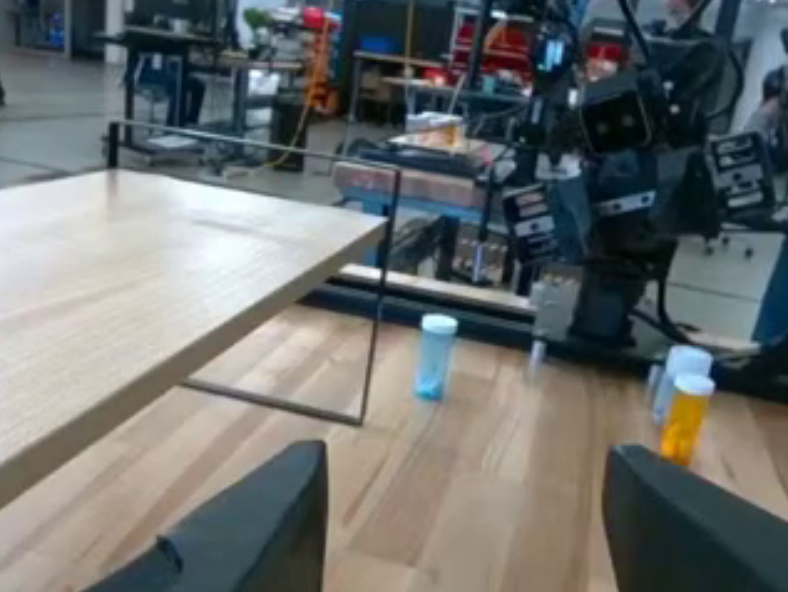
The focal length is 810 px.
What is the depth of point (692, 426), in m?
0.568
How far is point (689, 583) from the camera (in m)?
0.083
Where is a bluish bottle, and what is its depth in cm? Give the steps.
Position in the image: (433, 354)
Edge pixels: (432, 400), (440, 313)
Span in pixels = √((440 − 432)² + (400 − 313)²) = 87 px
Real span ≈ 6.8 cm
Depth = focal length × real span / span in pixels = 810 × 6.8 / 87 = 63.3 cm
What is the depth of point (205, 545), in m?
0.073
